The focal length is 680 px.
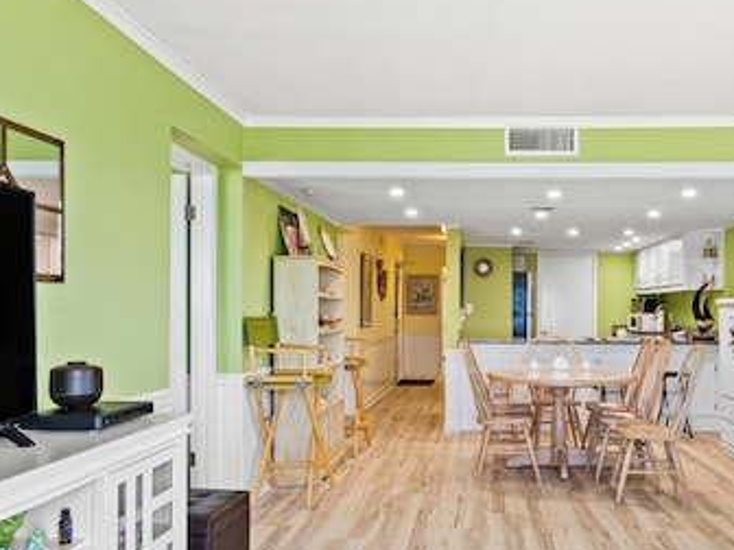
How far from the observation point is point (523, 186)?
188 inches

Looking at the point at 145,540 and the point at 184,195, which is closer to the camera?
the point at 145,540

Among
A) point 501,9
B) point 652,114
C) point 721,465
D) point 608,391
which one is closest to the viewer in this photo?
point 501,9

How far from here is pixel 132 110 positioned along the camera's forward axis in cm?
318

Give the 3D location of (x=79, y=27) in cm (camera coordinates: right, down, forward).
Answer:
(-106, -93, 280)

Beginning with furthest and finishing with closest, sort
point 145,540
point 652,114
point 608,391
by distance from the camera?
point 608,391 → point 652,114 → point 145,540

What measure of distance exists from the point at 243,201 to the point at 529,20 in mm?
2355

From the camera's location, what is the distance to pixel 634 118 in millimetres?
4123

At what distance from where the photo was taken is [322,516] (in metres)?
4.07

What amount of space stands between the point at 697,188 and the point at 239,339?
329cm

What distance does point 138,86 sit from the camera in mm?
3229

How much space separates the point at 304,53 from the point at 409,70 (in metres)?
0.52

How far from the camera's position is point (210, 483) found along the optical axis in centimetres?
435

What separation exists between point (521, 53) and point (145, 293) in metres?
2.02

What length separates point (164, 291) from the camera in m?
3.37

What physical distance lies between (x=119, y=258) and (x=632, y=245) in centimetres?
726

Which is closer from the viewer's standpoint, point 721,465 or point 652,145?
point 652,145

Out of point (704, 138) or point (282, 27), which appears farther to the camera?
point (704, 138)

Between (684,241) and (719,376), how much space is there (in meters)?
2.01

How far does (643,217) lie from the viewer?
6.17 metres

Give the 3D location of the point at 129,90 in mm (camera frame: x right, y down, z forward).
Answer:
(-998, -791, 3159)

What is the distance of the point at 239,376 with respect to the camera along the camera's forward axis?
4418 millimetres

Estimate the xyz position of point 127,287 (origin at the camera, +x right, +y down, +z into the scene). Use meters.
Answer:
(-0.98, 0.05, 3.03)
